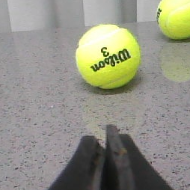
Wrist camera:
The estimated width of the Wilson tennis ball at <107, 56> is 6.8 centimetres.
